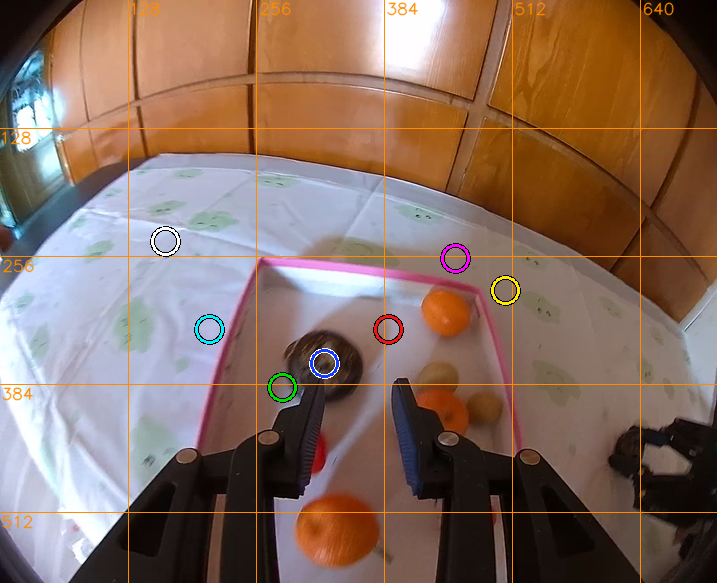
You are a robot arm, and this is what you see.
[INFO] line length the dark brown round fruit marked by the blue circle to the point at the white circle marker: 24.7 cm
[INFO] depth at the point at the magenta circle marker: 28.8 cm
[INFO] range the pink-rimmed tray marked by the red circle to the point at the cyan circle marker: 13.9 cm
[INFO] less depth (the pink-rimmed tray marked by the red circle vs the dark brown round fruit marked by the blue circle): The dark brown round fruit
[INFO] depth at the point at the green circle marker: 16.9 cm
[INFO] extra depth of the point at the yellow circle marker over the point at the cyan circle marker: 7.9 cm
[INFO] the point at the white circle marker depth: 25.2 cm
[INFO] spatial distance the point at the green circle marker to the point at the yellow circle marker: 24.6 cm
